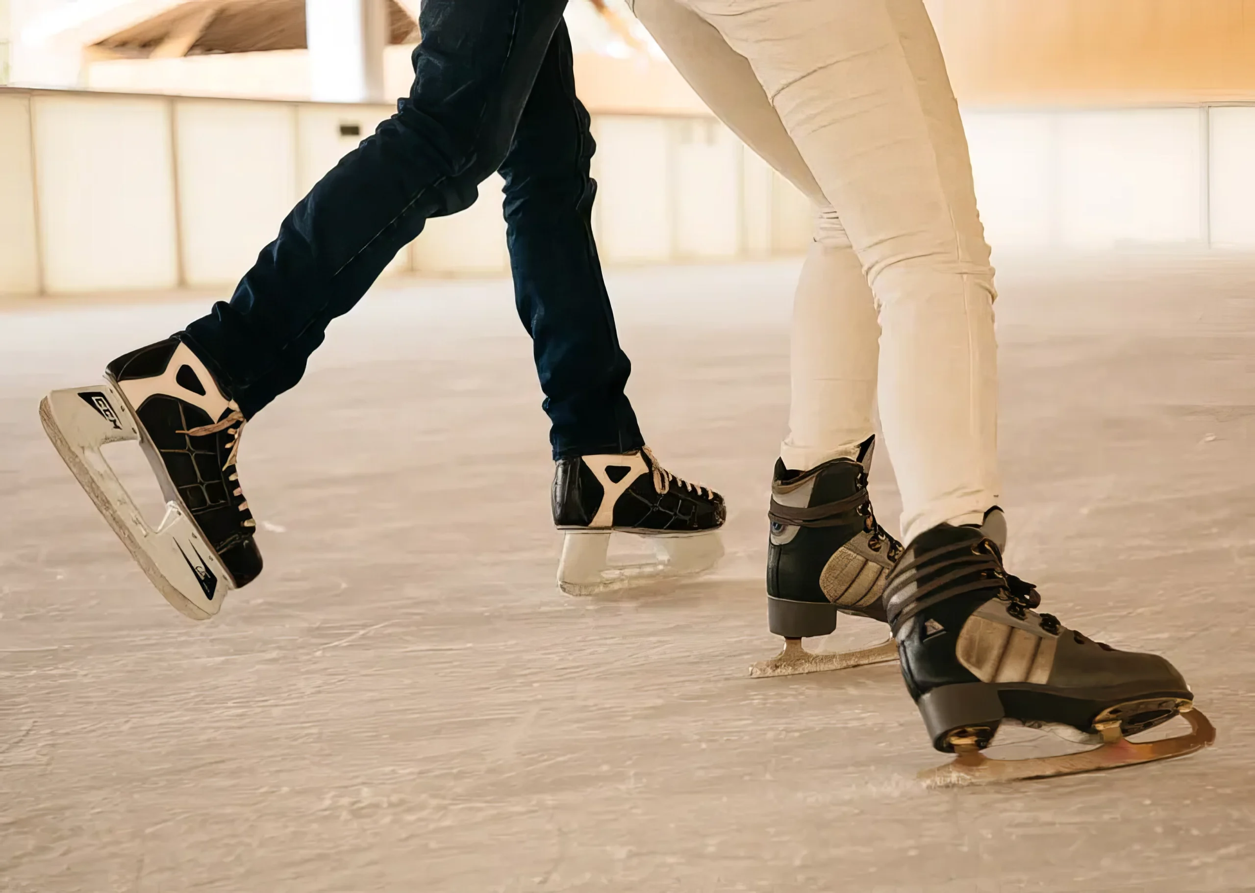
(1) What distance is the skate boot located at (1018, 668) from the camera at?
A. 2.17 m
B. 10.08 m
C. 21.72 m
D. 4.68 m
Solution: A
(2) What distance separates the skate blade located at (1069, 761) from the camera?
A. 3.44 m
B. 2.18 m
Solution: B
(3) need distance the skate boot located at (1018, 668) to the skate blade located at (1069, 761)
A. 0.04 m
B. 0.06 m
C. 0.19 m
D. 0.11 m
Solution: D
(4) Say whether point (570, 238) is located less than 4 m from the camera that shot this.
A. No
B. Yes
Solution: B
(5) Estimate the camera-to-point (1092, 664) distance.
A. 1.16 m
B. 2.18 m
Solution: B
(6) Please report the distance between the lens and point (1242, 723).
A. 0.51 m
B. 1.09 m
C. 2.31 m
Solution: C
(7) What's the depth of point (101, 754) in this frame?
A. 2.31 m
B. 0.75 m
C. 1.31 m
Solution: A
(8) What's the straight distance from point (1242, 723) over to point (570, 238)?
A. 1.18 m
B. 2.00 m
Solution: A
